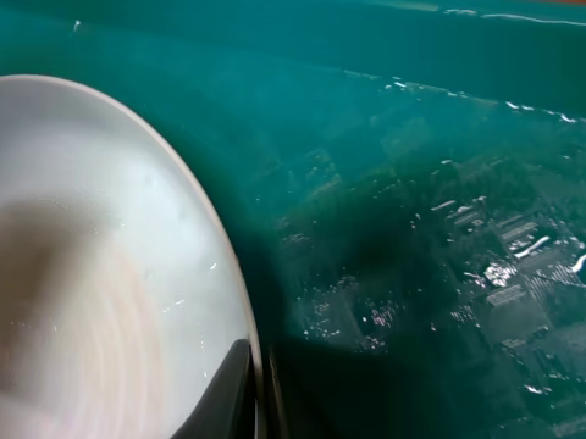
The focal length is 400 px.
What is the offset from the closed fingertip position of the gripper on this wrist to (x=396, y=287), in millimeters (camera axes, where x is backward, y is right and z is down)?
(-5, 34, -18)

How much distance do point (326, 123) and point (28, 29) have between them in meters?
0.126

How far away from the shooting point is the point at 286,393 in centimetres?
6.7

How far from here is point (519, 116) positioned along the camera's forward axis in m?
0.099

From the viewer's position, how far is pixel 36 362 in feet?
0.388

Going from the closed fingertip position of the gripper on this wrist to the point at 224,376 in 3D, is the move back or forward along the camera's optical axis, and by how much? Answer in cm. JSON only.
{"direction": "back", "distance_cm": 2.2}

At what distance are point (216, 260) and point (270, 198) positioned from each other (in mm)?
23

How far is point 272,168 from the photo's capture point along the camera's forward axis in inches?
4.39

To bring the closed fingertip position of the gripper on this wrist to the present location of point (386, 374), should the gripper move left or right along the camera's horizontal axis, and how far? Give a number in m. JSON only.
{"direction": "right", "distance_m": 0.031}

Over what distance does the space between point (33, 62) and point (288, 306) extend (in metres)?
0.132

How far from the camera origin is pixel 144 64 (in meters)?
0.127

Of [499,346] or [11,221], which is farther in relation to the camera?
[11,221]

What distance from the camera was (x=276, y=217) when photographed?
0.109 m

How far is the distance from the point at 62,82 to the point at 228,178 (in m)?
0.067

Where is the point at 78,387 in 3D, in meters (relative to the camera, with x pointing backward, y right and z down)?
(-0.113, -0.064, 0.050)

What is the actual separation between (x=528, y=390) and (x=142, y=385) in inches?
3.77

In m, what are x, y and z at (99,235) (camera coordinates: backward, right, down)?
(-0.120, -0.061, 0.005)

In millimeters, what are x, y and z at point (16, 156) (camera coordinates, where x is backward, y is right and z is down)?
(-128, -96, -22)

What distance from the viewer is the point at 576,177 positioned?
0.094m

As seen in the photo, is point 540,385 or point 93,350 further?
point 93,350

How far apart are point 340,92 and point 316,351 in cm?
7.0

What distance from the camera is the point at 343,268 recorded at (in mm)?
103

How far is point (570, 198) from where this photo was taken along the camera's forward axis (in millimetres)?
94

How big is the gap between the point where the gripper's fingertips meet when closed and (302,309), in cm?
1.8

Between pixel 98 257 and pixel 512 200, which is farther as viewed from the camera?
pixel 98 257
